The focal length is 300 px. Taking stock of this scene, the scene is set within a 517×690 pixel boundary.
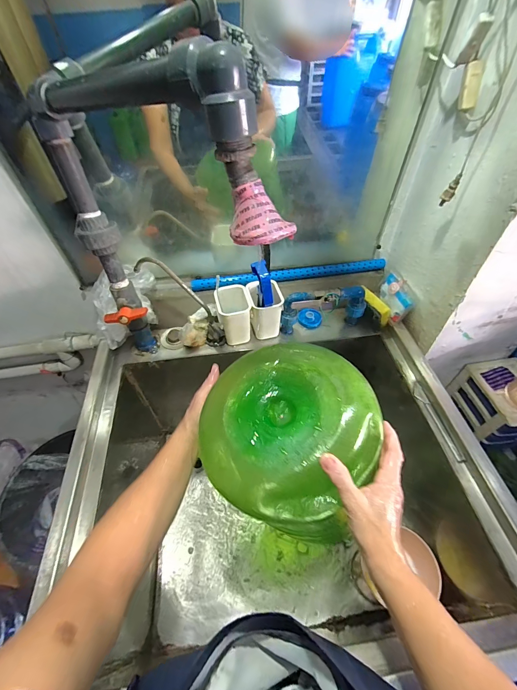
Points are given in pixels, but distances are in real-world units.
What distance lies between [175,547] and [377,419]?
0.72 meters

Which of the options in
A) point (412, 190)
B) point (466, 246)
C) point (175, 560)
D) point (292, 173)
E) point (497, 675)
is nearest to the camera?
point (497, 675)

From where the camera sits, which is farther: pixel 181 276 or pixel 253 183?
pixel 181 276

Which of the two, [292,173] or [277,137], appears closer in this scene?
[292,173]

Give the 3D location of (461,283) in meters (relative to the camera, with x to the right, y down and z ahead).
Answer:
(0.374, -0.113, 0.560)

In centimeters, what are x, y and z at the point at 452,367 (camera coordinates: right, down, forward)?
(49.9, 5.8, 77.9)

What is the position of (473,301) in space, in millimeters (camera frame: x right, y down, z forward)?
(414, -84, 583)

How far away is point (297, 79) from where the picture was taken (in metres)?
2.14

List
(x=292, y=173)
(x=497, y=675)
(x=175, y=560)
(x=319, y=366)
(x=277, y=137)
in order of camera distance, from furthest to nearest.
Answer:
(x=277, y=137)
(x=292, y=173)
(x=175, y=560)
(x=319, y=366)
(x=497, y=675)

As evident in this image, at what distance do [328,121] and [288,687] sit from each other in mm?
2817

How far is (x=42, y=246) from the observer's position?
680 millimetres

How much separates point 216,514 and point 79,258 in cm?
74.9

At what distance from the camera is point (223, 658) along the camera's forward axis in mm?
220

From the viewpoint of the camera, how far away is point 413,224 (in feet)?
2.21

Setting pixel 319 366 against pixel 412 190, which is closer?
pixel 319 366

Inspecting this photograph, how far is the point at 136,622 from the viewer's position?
2.295 ft

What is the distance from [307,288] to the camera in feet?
2.54

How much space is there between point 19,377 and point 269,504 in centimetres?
98.9

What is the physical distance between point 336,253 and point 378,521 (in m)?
0.67

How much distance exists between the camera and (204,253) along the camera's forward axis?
0.73m

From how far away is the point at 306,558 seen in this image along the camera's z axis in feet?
2.58

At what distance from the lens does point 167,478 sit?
0.43 m

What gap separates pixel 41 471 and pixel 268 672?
985 mm
